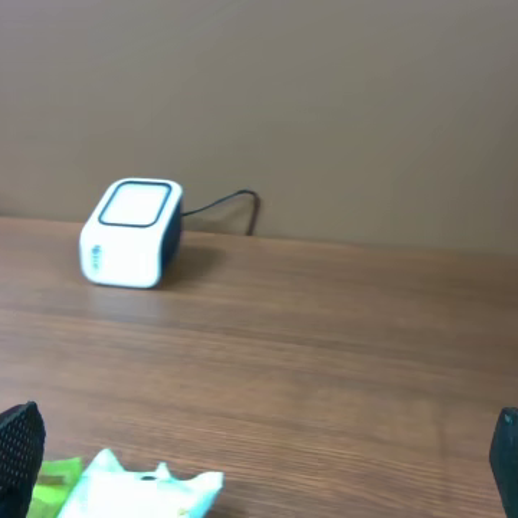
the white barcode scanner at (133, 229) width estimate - 10.6 centimeters
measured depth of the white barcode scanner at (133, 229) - 49.4 centimeters
